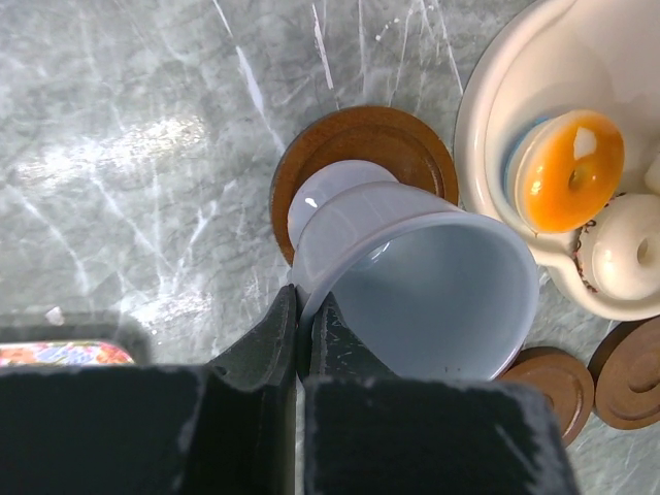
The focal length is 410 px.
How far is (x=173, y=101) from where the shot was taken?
19.8 cm

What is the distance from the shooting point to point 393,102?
8.74 inches

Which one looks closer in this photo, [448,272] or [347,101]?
[448,272]

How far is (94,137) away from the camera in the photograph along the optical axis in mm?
195

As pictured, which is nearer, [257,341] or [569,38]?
[257,341]

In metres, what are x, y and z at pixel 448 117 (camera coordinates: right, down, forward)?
(0.069, -0.076, 0.231)

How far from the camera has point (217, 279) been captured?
23.1 centimetres

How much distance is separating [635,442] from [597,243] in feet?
0.795

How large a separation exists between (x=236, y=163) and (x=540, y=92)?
0.582 feet

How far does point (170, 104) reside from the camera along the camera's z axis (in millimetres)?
198

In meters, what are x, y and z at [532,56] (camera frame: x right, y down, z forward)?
(0.113, -0.107, 0.221)

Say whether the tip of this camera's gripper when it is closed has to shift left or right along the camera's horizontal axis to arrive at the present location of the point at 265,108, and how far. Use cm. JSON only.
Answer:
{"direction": "left", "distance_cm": 2.7}

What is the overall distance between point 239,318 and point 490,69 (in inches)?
7.78

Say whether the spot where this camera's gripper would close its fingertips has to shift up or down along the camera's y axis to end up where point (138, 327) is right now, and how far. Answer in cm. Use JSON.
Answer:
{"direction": "down", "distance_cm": 2.6}

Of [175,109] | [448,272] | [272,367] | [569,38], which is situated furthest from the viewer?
[569,38]

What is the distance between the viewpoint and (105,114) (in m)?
0.193

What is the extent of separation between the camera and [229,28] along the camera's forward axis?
0.194m

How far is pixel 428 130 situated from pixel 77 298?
0.210 m

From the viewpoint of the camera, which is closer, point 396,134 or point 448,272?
point 448,272

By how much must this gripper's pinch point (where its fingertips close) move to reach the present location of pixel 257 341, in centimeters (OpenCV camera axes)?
(-1.1, 0.4, -5.5)

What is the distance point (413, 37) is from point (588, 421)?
1.111 feet

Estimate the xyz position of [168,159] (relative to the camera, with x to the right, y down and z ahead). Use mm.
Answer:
(-82, -46, 205)

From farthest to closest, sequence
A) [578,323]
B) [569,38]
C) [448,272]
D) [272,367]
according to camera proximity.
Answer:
[578,323] > [569,38] > [448,272] > [272,367]

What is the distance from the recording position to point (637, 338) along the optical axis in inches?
12.32

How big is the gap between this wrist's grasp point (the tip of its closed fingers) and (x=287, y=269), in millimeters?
91

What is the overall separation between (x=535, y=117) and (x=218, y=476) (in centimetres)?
25.4

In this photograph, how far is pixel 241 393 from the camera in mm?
43
